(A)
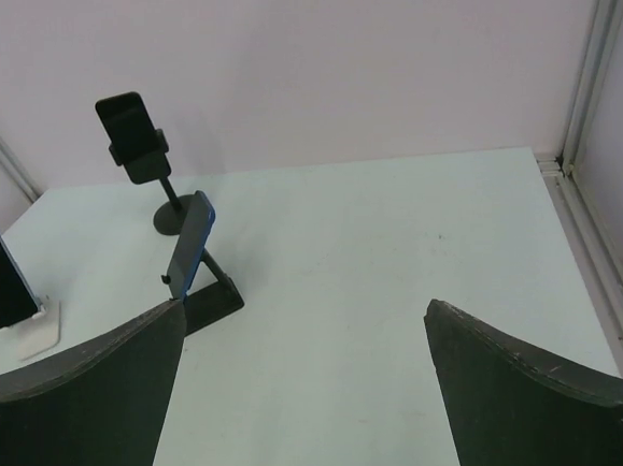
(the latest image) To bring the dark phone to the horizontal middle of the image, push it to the right.
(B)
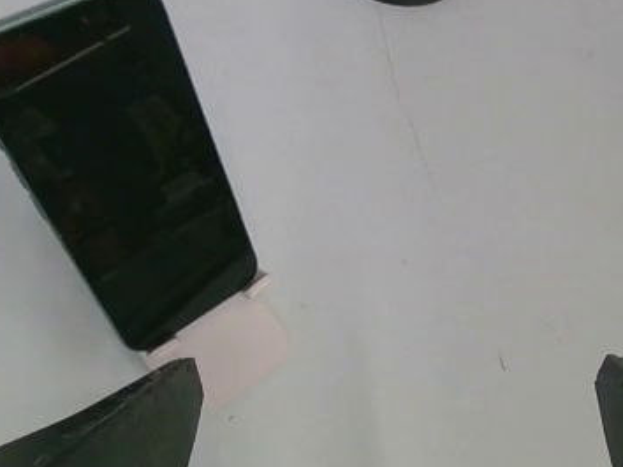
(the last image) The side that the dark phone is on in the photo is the left.
